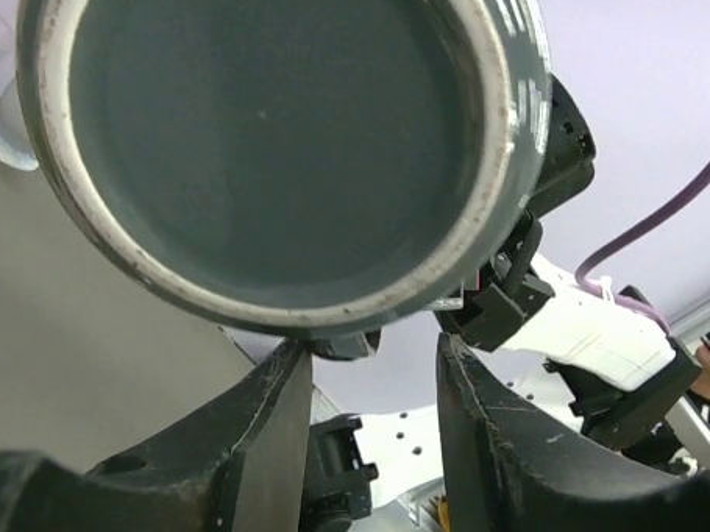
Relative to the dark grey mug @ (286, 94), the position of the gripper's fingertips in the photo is lower.
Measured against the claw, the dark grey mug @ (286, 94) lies left.
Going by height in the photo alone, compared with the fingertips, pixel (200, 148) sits higher.
